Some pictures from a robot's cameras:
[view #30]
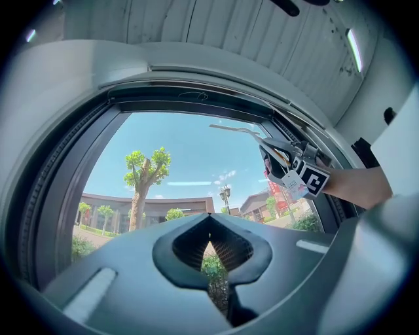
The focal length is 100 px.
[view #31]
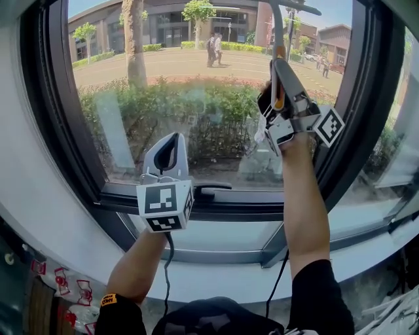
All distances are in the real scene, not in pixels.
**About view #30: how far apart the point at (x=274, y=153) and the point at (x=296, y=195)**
roughly 110mm

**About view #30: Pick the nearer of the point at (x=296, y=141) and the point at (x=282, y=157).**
the point at (x=282, y=157)

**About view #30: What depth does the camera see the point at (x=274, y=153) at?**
roughly 218mm

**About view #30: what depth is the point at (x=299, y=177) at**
roughly 149mm

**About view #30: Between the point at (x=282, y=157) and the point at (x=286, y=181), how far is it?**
roughly 63mm

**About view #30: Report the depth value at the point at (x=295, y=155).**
roughly 188mm

